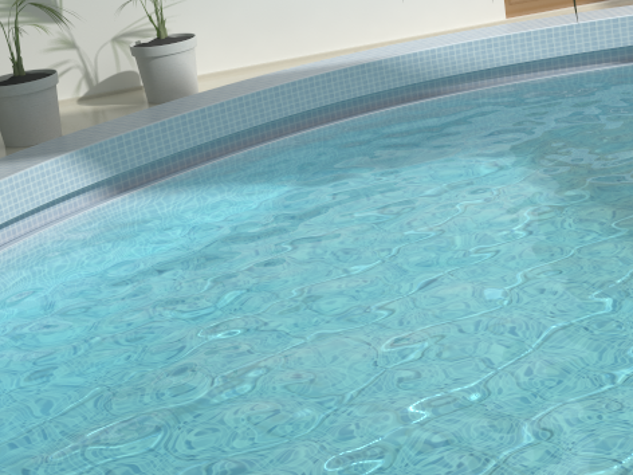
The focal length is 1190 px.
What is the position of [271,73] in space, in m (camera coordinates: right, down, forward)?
(-0.28, -1.03, 7.46)

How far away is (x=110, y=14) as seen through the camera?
25.5 feet

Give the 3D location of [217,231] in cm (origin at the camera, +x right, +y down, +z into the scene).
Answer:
(-47, -3, 576)

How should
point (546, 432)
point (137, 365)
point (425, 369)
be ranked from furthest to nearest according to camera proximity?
point (137, 365), point (425, 369), point (546, 432)

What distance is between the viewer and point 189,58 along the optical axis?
7.41 metres

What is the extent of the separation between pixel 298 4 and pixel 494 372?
461 centimetres

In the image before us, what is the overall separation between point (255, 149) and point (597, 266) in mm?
2932

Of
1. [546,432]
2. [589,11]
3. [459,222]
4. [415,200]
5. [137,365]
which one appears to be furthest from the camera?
[589,11]

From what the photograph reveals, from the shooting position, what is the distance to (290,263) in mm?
5197

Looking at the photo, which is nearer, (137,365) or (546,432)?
(546,432)

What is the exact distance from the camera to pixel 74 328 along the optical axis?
4899 mm

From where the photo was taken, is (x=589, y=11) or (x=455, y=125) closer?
(x=455, y=125)

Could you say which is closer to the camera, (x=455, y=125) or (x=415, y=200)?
(x=415, y=200)

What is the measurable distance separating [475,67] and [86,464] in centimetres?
454

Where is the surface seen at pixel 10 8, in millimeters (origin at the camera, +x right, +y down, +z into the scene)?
(-1930, -1450, 7651)

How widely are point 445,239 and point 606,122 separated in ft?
5.98

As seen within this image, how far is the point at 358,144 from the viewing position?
22.5ft

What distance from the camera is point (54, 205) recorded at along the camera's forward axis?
6351mm

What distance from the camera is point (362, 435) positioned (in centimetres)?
370

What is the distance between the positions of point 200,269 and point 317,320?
2.97ft

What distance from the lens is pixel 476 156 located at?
6283 millimetres

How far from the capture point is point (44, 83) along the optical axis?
678cm

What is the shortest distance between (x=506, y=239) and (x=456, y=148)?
1.50m
